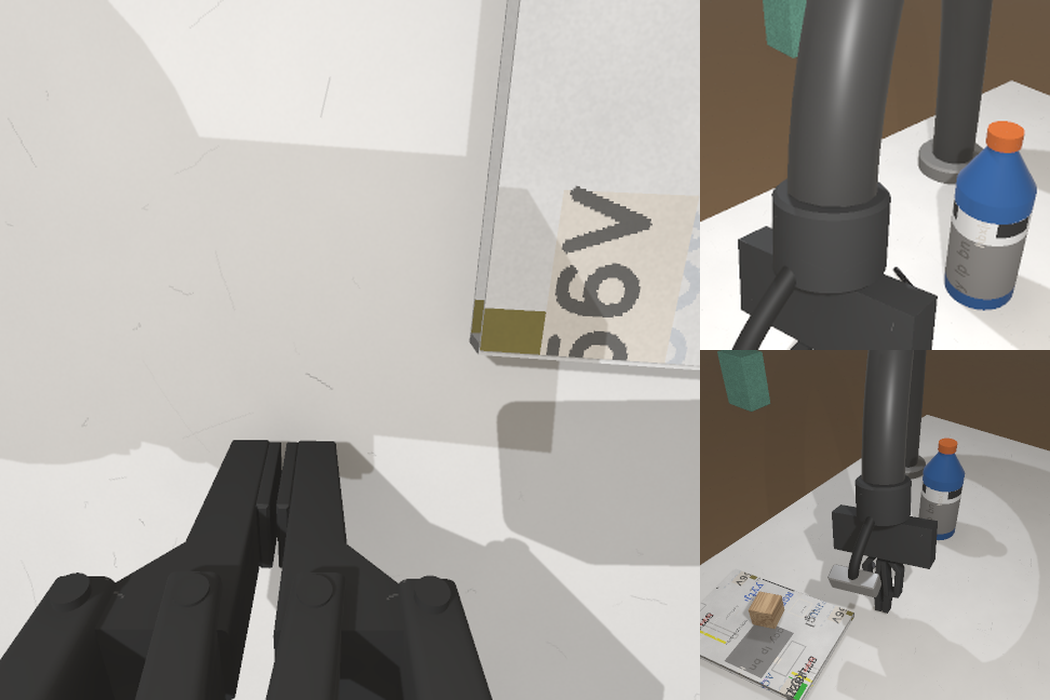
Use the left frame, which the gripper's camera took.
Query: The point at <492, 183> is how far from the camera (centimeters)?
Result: Looks like 8.7 centimeters.
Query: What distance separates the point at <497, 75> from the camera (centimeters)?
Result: The depth is 8.4 centimeters.
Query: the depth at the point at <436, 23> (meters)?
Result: That's 0.083 meters.
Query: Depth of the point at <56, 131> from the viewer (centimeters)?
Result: It's 9.3 centimeters away.
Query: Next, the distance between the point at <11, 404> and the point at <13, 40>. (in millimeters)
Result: I'd say 71 millimeters.
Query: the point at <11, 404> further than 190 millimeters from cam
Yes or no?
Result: no
